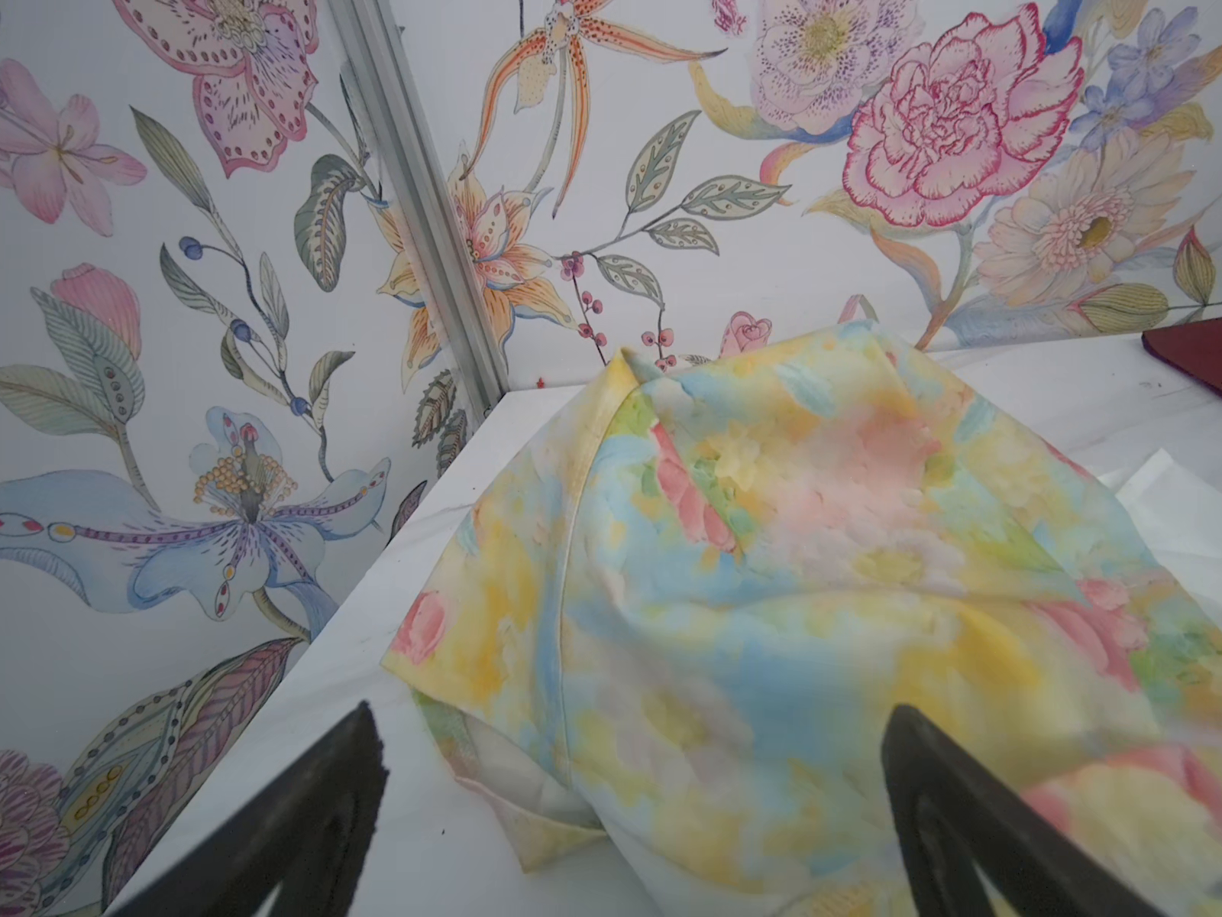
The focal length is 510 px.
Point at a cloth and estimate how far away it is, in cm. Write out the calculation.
Position in the image: (780, 542)
Edges: (403, 620), (1209, 620)
Span in the image = 1209 - 403 = 806 px
Real span ~ 31.1 cm
Distance from the camera = focal length * real span / span in the image = 510 * 31.1 / 806 = 19.7 cm
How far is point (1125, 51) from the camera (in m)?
0.356
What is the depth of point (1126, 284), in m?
0.425
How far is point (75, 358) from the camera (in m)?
0.247
